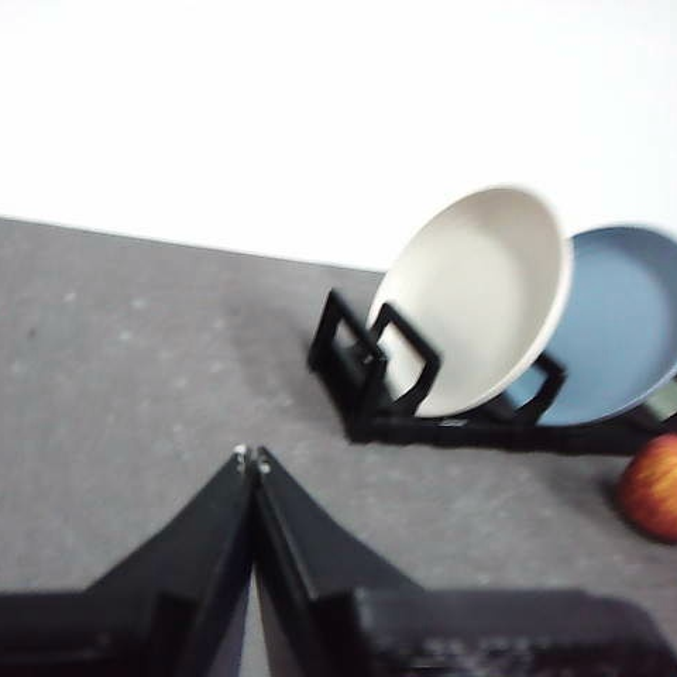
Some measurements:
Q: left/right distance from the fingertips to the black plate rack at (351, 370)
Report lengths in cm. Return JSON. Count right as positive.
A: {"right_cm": 8.2}
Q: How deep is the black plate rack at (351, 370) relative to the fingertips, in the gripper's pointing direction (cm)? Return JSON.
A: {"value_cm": 38.2}
